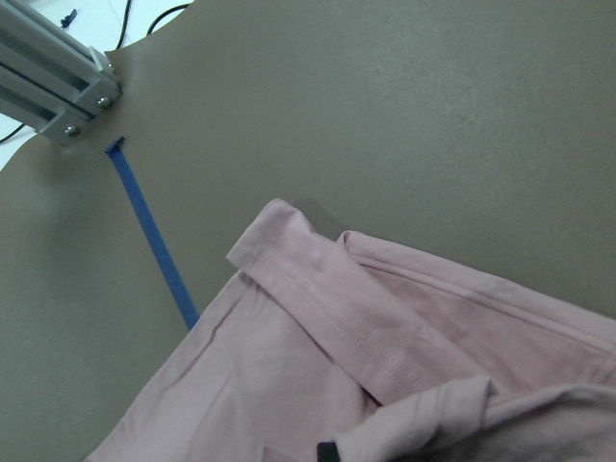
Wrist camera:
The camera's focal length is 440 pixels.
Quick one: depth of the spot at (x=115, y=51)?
333 millimeters.
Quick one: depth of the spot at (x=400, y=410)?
171 millimeters.
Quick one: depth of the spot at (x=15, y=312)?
318 millimeters.
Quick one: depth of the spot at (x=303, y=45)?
282 millimeters.
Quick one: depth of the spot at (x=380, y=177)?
244 millimeters.
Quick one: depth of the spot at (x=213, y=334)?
254 millimeters.
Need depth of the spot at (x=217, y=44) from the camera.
307 millimeters.
